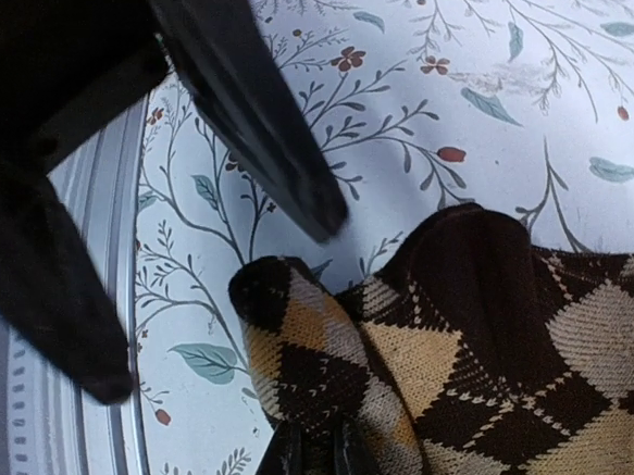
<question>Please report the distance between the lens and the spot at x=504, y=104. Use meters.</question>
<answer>approx. 0.137m</answer>
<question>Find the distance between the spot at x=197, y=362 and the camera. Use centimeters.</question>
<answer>approx. 13.5cm</answer>
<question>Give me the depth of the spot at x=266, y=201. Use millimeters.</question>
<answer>approx. 156mm</answer>
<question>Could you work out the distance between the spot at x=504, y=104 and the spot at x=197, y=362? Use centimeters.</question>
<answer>approx. 16.4cm</answer>
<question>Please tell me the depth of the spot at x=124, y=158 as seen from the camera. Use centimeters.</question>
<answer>approx. 21.0cm</answer>
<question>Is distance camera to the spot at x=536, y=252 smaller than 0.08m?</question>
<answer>no</answer>
